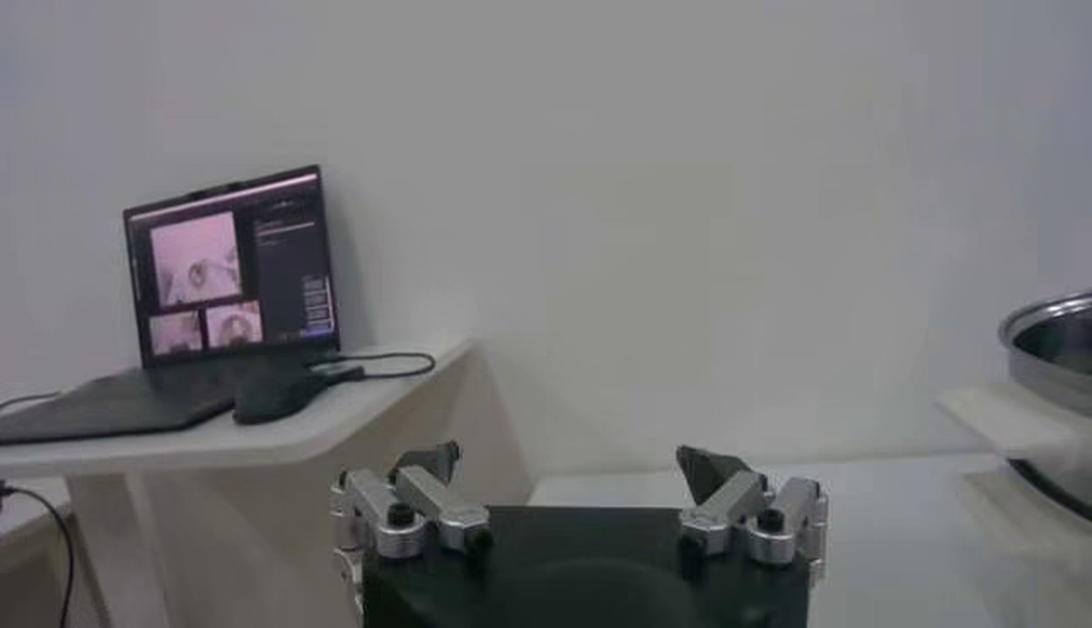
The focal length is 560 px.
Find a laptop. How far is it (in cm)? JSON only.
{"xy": [229, 244], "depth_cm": 80.4}
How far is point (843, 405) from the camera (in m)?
0.649
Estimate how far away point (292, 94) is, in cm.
78.0
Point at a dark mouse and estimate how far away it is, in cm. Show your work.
Pixel: (278, 393)
Opposite edges: (236, 408), (359, 367)
Size in pixels = sqrt((359 - 236)^2 + (408 - 367)^2) = 130 px
Actual size: about 13.3 cm
Depth = focal length * actual size / size in pixels = 560 * 13.3 / 130 = 57.3 cm
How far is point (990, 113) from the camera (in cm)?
57.4
